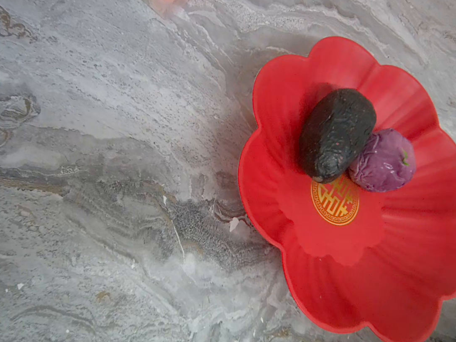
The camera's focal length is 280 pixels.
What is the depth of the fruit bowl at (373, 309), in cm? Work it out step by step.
True span ≈ 24.4 cm
Opposite edges: (283, 55), (434, 329)
Apparent span = √((434 − 283)² + (329 − 55)²) = 313 px
Distance = focal length × true span / apparent span = 280 × 24.4 / 313 = 21.8 cm
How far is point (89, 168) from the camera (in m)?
0.21
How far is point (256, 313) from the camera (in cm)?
23.4
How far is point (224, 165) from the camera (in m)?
0.25
